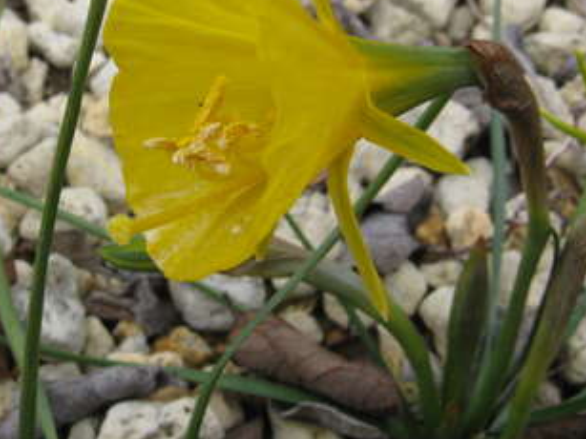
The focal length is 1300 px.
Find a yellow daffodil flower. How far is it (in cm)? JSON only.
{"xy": [247, 104], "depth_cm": 13.3}
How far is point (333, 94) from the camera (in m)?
0.122
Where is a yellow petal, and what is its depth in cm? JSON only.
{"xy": [407, 142], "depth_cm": 12.3}
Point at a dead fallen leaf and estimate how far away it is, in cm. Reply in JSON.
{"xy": [317, 369], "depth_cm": 17.1}
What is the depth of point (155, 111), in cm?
13.4
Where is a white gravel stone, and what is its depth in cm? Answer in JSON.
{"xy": [151, 430], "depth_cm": 16.8}
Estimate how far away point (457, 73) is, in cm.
12.8
